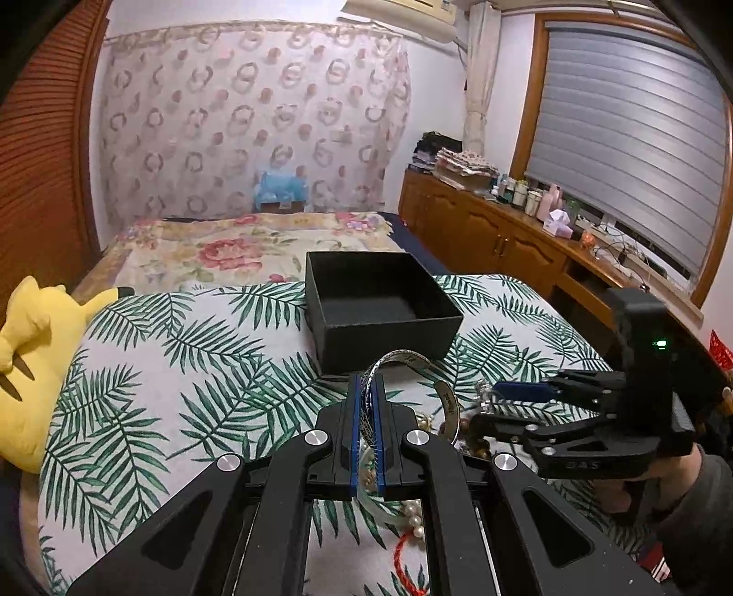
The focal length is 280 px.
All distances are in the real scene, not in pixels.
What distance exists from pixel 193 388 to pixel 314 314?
5.06 inches

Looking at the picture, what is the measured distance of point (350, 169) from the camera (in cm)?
194.2

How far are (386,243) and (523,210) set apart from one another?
1004 mm

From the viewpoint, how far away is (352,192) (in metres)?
2.048

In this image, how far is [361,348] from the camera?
0.232 meters

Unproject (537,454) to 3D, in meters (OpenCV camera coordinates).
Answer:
(0.101, 0.084, 0.129)

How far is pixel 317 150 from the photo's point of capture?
5.881 feet

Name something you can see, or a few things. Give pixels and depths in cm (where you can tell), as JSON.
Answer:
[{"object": "wooden sideboard", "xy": [504, 234], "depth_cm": 136.0}, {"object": "yellow plush toy", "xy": [27, 361]}, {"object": "open black box", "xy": [380, 307], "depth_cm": 33.5}, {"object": "silver cuff bracelet", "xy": [412, 361]}]

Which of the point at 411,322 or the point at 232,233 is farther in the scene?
the point at 232,233

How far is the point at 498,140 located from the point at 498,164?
19.8cm

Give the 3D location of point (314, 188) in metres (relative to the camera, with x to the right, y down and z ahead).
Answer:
(-0.392, -0.927, 1.944)

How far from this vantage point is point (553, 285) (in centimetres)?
111.5

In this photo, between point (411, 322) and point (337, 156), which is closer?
point (411, 322)

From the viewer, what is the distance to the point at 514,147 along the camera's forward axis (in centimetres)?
155.2

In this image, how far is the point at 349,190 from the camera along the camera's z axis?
2032 mm

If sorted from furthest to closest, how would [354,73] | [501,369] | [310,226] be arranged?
[354,73] → [310,226] → [501,369]

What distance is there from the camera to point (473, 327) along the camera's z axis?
0.334 m
